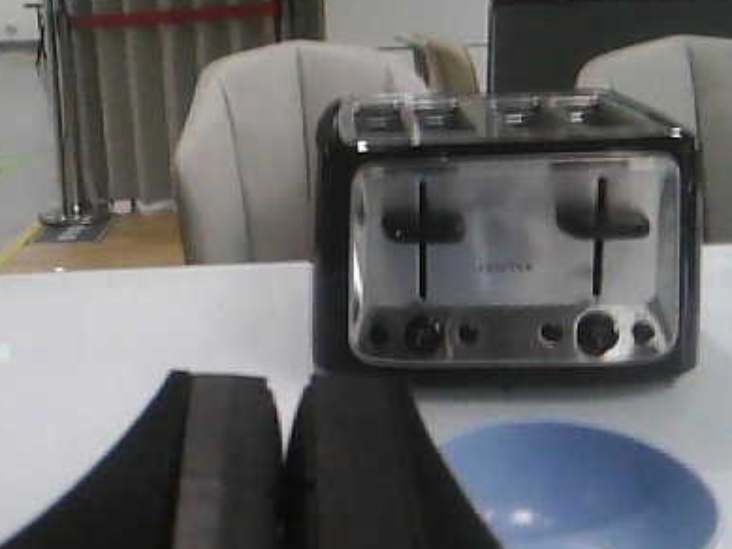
1. Which is closer to where the photo was taken from, the surface at (529, 440) or the surface at (463, 504)? Use a full sentence.
Of the two, the surface at (529, 440) and the surface at (463, 504), the one nearest the camera is the surface at (463, 504).
2. The surface at (618, 546) from the surface at (268, 147), distance? Use a full sentence.
The real-world distance between the surface at (618, 546) and the surface at (268, 147) is approximately 1172 mm.
3. which one is more distant the surface at (441, 346) or the surface at (271, 301)
Use a full sentence.
Looking at the surface at (441, 346) and the surface at (271, 301), the one further back is the surface at (271, 301).
4. What's the distance from my viewpoint to the surface at (618, 546)? Use a full sentence.
Measured from the camera, the surface at (618, 546) is 477 mm away.
5. Order the surface at (507, 298) and the surface at (268, 147) by distance to the camera: which is closest? Use a full sentence.
Between the surface at (268, 147) and the surface at (507, 298), the nearer to the camera turns out to be the surface at (507, 298).
6. What's the length of the vector from the surface at (271, 301) to the surface at (441, 346)? Use a full sentence.
The distance separating the surface at (271, 301) and the surface at (441, 346) is roughly 248 mm.
